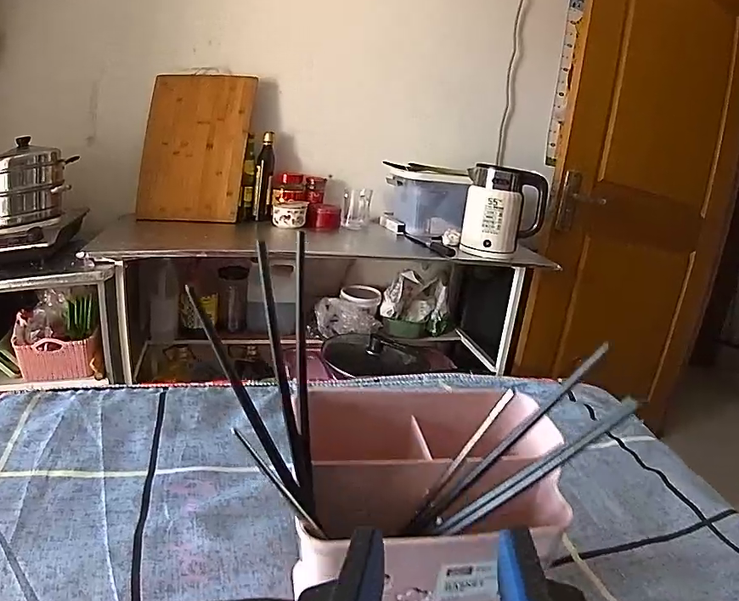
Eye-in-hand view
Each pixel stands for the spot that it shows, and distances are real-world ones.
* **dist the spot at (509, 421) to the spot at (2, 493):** 16.5 in
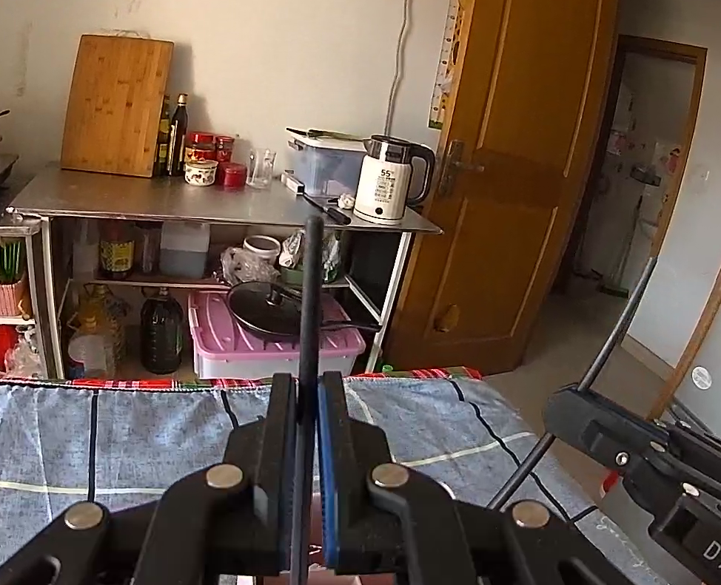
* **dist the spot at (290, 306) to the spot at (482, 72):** 37.7 in
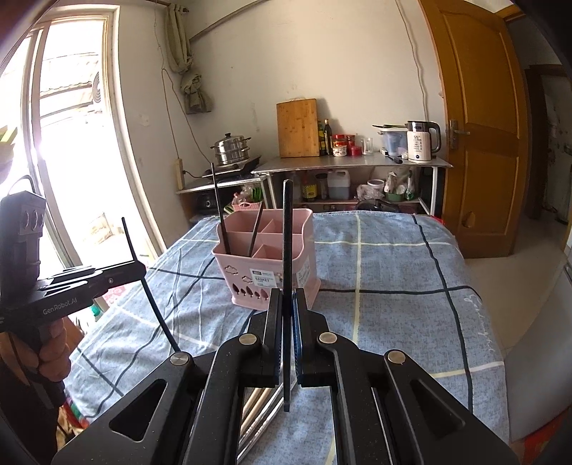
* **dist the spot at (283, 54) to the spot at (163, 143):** 43.4 in
